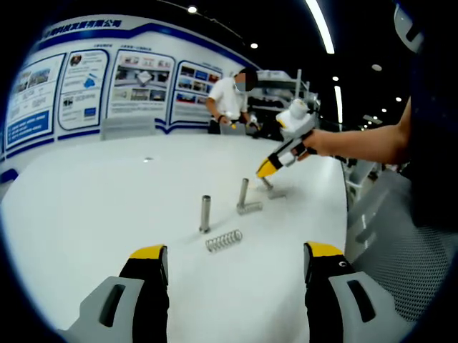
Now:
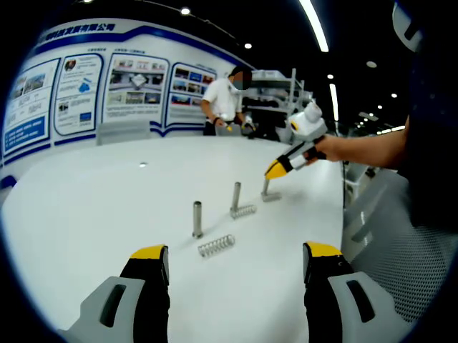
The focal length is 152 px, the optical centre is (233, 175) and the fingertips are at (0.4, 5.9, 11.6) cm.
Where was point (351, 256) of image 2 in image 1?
[353, 256]
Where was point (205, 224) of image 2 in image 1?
[213, 219]
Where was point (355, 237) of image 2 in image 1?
[358, 238]
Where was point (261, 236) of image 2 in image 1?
[267, 233]
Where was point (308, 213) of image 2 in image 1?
[312, 211]
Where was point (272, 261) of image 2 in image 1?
[278, 257]
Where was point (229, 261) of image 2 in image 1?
[235, 256]
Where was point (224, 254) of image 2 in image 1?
[230, 249]
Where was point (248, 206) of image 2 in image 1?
[255, 203]
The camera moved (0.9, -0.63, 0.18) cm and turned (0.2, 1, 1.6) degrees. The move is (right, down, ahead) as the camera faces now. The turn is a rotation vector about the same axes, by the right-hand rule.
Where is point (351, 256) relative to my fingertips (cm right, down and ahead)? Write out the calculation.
Match in image 1: (353, 256)
Lens distortion: too large to triangulate
Estimated depth: about 17.8 cm
Right of the camera: about 20.7 cm
Down from the camera: about 14.2 cm
Offset = (right, down, depth) - fingertips = (20.7, 14.2, 17.8) - (0.4, 5.9, 11.6) = (20.3, 8.3, 6.2) cm
Between the fingers? no
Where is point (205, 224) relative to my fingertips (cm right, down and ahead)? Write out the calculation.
Match in image 1: (213, 219)
Lens distortion: small
Corrected for the turn = (213, 219) rotated by (-0.2, -1, -1.6) degrees = (212, 220)
Shift in x = 212 - 205 = 7 px, too small to triangulate
Estimated depth: about 24.2 cm
Right of the camera: about -4.6 cm
Down from the camera: about 8.1 cm
Offset = (right, down, depth) - fingertips = (-4.6, 8.1, 24.2) - (0.4, 5.9, 11.6) = (-5.0, 2.2, 12.6) cm
Between the fingers? no
